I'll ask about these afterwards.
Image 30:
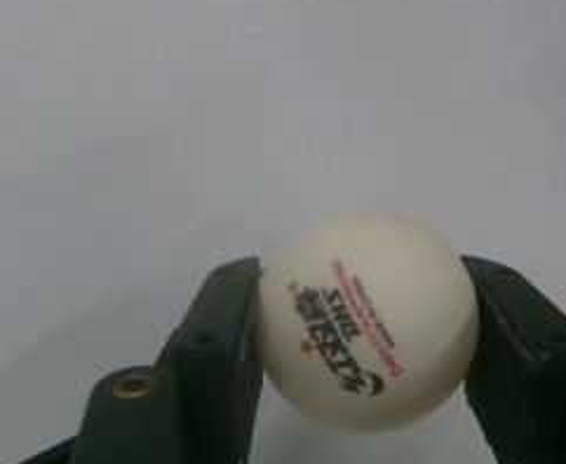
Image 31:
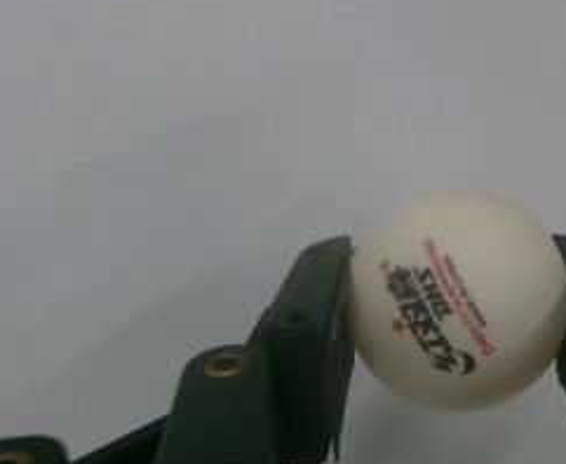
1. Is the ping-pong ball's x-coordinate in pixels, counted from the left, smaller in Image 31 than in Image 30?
No.
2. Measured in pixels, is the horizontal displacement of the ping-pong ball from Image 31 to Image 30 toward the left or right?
Left.
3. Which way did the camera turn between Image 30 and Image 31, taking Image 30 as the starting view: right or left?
Left.
